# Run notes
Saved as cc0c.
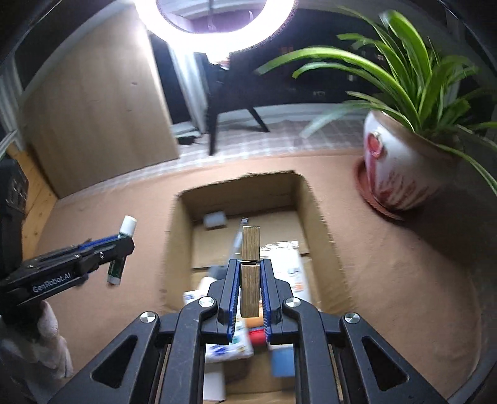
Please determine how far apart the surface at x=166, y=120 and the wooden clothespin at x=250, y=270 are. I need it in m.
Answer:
0.385m
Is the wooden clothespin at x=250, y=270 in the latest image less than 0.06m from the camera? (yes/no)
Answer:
No
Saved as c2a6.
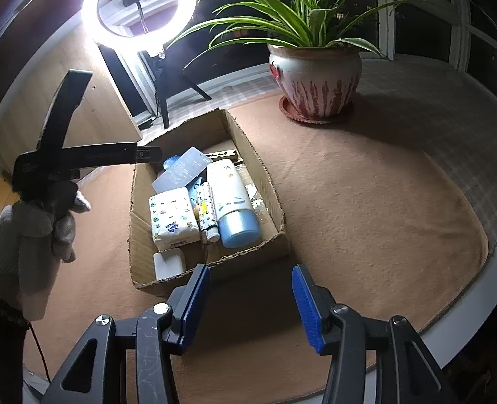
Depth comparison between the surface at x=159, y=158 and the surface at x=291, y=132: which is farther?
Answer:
The surface at x=291, y=132
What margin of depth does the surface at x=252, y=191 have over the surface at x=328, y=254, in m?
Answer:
0.071m
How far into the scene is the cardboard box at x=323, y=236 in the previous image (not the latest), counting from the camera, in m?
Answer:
0.195m
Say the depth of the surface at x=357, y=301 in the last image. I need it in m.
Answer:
0.174m
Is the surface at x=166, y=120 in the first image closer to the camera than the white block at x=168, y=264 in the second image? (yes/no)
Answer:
No
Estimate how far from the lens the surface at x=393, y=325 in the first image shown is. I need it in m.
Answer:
0.160m
